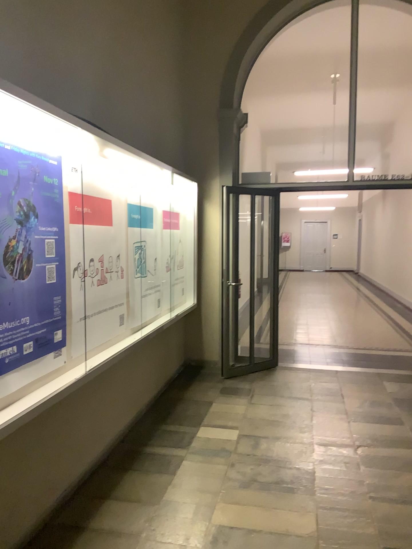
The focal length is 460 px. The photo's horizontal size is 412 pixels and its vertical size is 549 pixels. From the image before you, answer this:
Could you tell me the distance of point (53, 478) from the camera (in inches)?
101

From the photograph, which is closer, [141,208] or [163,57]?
[141,208]

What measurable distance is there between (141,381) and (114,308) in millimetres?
915

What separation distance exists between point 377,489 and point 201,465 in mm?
1119

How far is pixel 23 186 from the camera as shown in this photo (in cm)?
216

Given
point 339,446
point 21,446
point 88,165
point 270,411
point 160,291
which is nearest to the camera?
point 21,446

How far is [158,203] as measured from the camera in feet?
13.4

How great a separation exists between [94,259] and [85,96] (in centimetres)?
102

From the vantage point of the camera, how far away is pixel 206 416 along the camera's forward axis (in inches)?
153

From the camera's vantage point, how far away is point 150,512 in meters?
2.57

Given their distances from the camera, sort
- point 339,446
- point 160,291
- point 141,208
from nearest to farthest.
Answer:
point 339,446
point 141,208
point 160,291

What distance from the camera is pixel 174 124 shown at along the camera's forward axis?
455 cm

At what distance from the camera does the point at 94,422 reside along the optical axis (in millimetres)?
3049

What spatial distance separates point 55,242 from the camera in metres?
2.46

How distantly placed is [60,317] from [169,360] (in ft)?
7.61

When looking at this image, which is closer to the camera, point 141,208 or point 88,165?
point 88,165

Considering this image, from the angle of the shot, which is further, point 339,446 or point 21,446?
point 339,446

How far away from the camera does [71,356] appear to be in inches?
104

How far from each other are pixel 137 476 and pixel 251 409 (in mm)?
1388

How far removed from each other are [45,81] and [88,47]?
0.64 m

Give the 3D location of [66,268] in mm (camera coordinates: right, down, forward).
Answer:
(-781, -2, 2566)

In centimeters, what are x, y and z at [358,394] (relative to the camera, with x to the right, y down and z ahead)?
(147, 121, 436)

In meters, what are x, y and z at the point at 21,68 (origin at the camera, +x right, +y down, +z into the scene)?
(-0.88, -0.96, 2.18)
